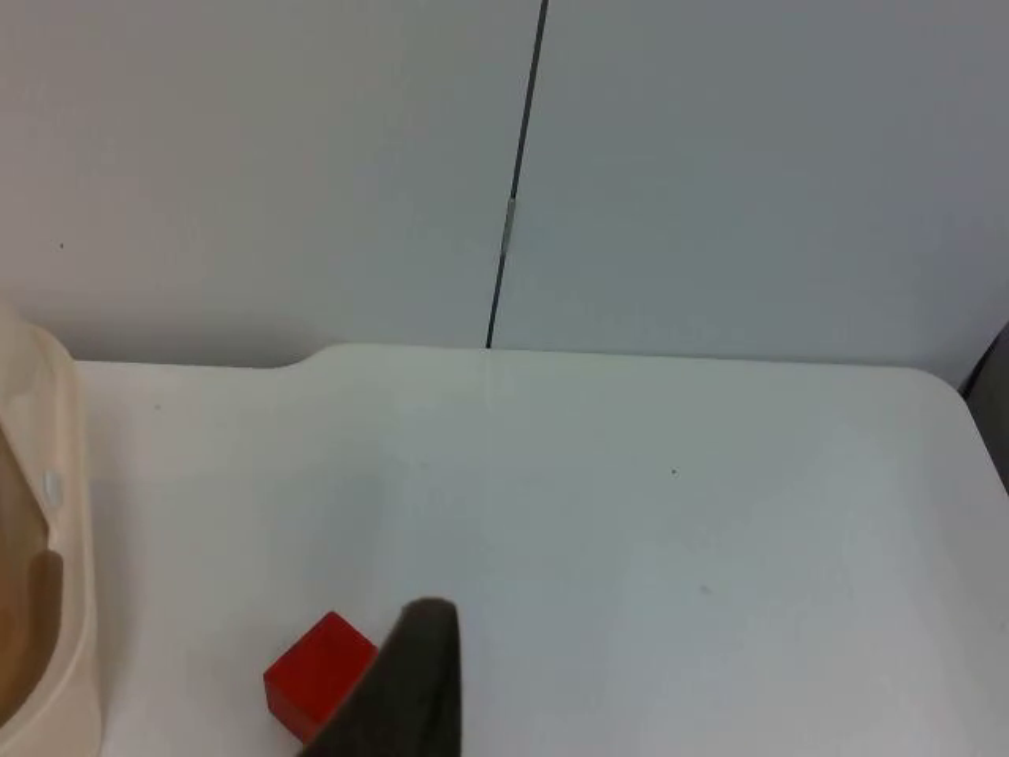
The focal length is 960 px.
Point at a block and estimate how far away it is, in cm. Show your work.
Position in the image: (320, 674)
Endpoints: (275, 717), (360, 632)
Apparent size = √((360 - 275)² + (717 - 632)²) = 120 px
Physical size ≈ 6.4 cm
Distance = focal length × physical size / apparent size = 960 × 6.4 / 120 = 51.2 cm
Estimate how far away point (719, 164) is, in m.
0.615
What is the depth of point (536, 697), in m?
0.556
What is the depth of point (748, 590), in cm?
62.1
